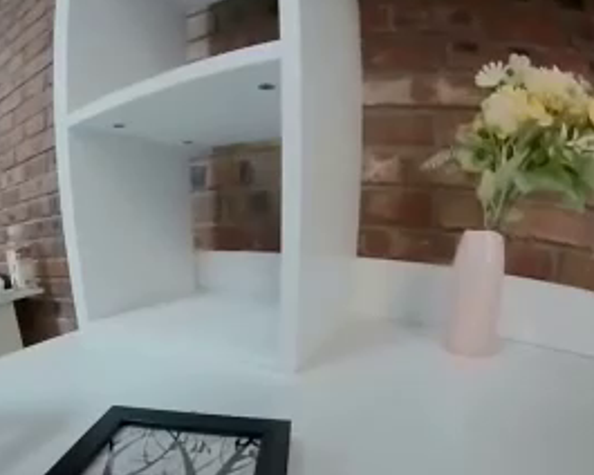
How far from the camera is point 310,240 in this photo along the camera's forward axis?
0.274 meters

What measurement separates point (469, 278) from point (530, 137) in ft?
0.461

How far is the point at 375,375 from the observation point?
267 millimetres

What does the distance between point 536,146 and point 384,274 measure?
23.4 cm

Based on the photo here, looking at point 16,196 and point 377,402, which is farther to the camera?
point 16,196

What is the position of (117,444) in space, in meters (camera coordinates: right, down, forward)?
(-0.099, 0.107, 0.144)

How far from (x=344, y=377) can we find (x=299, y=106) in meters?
0.205

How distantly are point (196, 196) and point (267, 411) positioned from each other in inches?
20.28

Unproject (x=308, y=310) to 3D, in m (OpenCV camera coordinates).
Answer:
(0.010, 0.058, 0.276)

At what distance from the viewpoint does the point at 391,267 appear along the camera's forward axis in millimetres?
456

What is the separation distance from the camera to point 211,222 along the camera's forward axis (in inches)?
25.13

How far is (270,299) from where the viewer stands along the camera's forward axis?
484mm

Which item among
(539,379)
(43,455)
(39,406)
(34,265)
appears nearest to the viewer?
(43,455)

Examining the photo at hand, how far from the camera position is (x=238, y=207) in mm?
619

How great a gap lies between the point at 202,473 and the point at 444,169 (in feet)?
1.642

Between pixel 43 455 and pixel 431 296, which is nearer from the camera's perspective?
pixel 43 455

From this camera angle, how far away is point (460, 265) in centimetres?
33.5

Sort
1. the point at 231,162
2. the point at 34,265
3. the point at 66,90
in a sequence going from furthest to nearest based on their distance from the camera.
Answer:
the point at 34,265 → the point at 231,162 → the point at 66,90

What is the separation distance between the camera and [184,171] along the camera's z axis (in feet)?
1.769

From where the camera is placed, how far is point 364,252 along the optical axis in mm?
543

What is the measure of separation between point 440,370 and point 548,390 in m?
0.103

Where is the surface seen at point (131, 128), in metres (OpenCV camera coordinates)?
(-0.185, -0.137, 0.387)

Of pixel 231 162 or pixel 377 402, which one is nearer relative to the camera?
pixel 377 402
